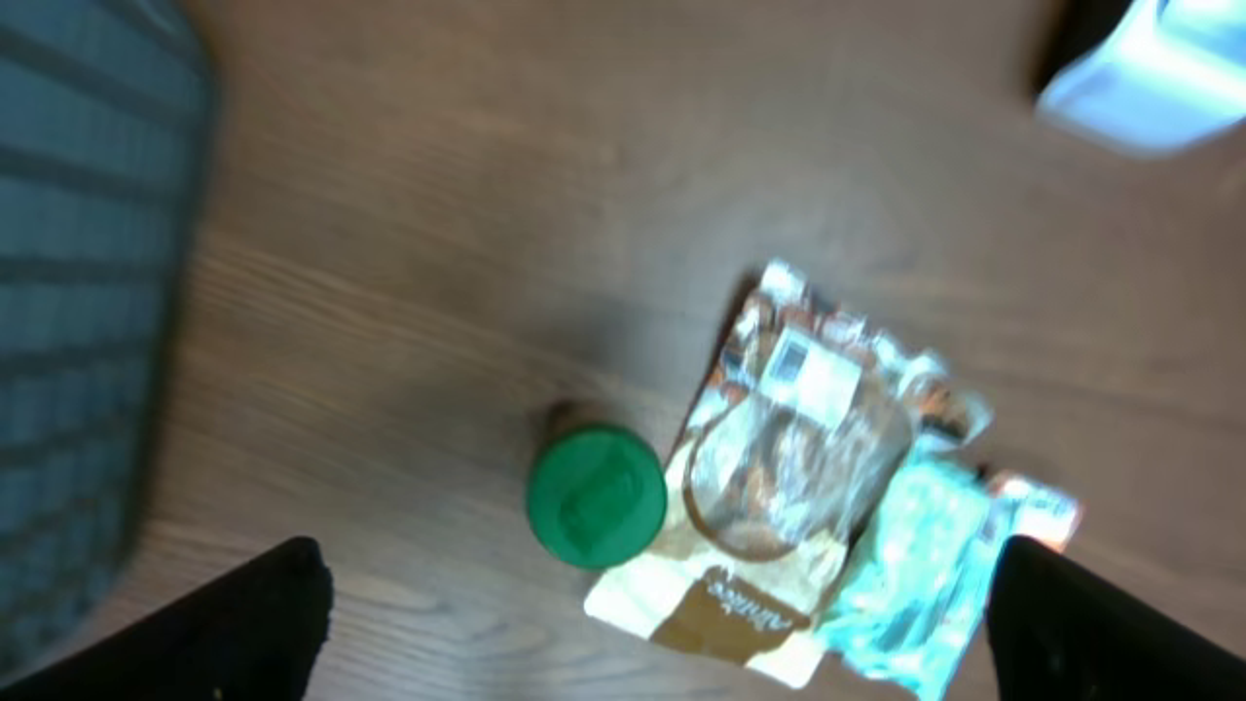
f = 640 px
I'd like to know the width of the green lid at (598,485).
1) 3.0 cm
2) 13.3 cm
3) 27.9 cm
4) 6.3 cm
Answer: 4
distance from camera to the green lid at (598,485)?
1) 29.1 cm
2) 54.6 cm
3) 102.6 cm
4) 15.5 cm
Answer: 1
